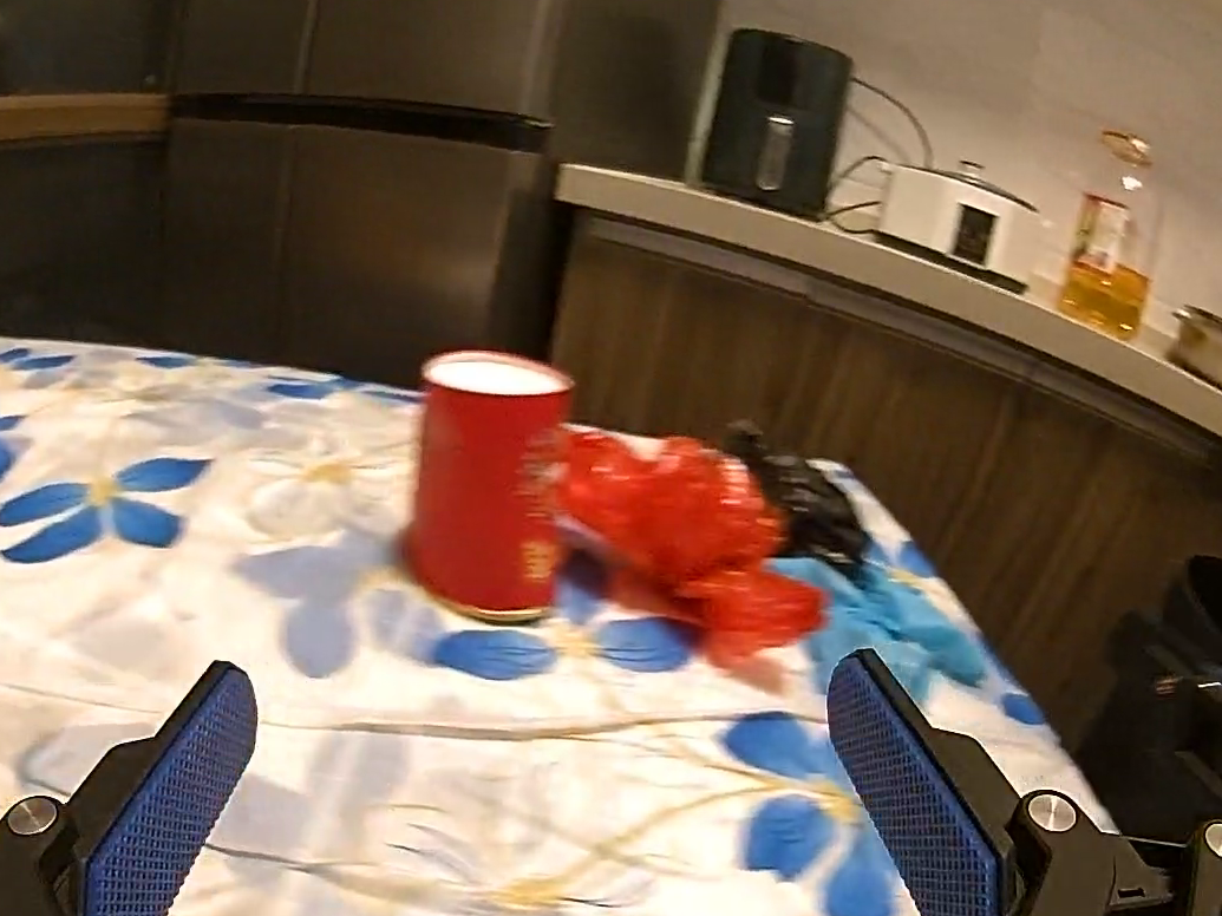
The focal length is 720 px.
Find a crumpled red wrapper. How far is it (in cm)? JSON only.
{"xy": [673, 532], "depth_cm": 26.8}
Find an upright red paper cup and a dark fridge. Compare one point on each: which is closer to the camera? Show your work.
Upright red paper cup: at (489, 496), depth ≈ 25.1 cm
Dark fridge: at (360, 36), depth ≈ 79.9 cm
Compare the depths: 25.1 < 79.9
Closer to the camera: upright red paper cup
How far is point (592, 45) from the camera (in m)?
0.820
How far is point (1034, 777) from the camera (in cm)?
23.4
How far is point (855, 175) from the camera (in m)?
1.061
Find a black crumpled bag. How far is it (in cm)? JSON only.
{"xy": [792, 486], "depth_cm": 34.6}
